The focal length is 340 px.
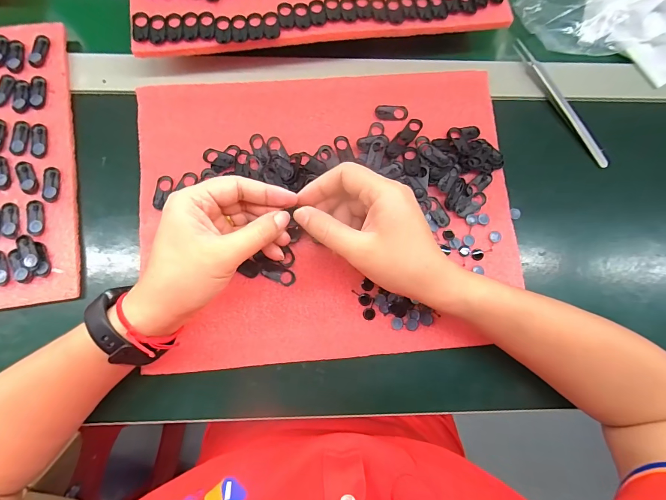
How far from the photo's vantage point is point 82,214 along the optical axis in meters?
0.315

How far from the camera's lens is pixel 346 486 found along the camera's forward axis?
23.0cm

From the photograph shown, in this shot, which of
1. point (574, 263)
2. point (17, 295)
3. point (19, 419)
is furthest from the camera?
point (574, 263)

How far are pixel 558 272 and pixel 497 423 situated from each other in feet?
1.155

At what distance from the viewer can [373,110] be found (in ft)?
1.092

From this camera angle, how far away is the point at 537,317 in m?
0.249

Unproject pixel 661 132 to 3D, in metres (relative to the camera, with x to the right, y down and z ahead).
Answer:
(0.354, -0.126, 0.371)

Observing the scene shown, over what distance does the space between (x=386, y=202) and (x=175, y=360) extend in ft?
0.718

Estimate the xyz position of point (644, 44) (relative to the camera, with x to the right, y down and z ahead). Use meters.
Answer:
(0.341, -0.225, 0.376)

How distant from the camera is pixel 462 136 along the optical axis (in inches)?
13.07

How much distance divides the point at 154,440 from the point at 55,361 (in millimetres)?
726

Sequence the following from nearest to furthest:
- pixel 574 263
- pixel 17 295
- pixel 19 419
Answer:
pixel 19 419 → pixel 17 295 → pixel 574 263

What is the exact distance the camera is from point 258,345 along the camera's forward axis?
0.974ft

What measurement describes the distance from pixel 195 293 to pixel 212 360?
98 millimetres

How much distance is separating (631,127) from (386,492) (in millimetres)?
435

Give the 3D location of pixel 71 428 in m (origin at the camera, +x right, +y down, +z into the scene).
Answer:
(-0.198, 0.135, 0.260)

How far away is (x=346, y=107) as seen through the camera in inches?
13.17

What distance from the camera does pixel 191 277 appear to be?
0.217 metres

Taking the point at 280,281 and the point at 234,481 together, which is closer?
the point at 234,481

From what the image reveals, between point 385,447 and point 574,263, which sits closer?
point 385,447

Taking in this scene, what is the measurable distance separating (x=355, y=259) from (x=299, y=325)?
0.328 feet

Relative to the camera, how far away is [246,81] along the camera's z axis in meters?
0.334
